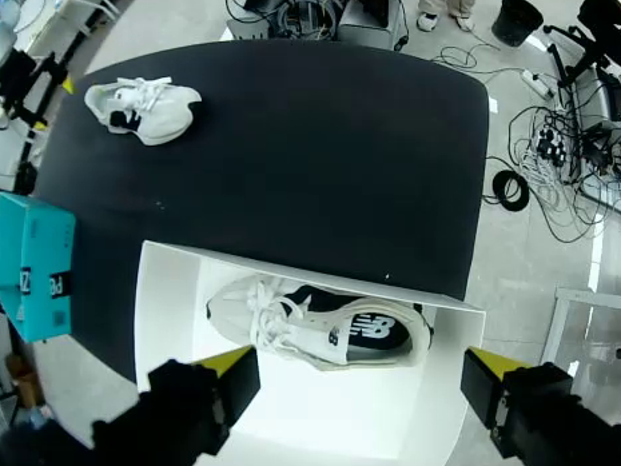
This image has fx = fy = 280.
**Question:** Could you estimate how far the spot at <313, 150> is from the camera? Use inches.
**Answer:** 16.2 inches

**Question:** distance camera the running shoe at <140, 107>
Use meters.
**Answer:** 0.385 meters

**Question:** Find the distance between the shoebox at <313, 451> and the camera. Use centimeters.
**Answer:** 36.1 centimeters

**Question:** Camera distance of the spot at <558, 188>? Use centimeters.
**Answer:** 101.4 centimeters

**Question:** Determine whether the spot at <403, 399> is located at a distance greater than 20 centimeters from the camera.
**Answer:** Yes

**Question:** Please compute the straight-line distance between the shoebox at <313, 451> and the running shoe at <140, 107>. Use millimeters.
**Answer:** 642 millimeters

